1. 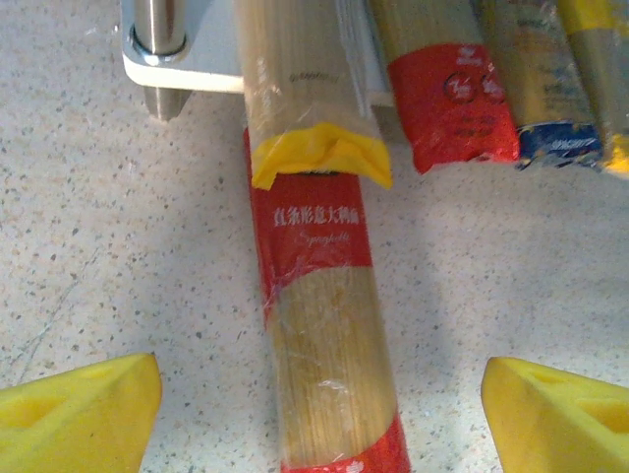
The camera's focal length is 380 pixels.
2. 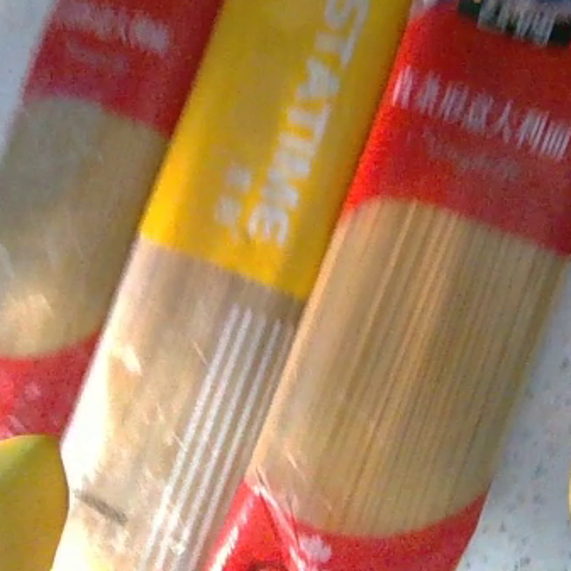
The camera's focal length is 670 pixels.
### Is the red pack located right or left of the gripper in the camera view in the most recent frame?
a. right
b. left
b.

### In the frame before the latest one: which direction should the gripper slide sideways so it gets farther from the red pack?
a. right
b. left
b.

